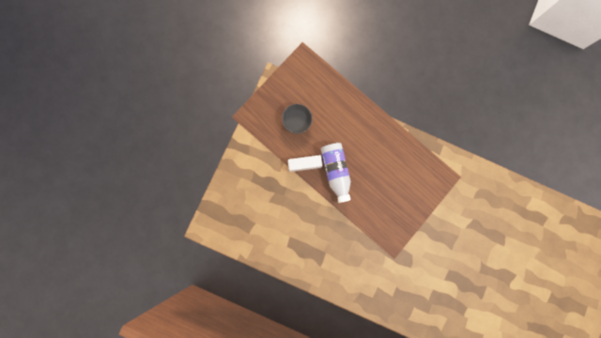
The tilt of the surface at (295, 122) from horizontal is 0°.
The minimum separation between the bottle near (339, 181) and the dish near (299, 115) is 59 mm.
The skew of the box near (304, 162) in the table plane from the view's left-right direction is 8°.
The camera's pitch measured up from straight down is 9°.
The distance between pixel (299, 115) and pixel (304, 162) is 135 mm.
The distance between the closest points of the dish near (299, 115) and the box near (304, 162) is 65 mm.
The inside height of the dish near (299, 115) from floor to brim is 23 mm.
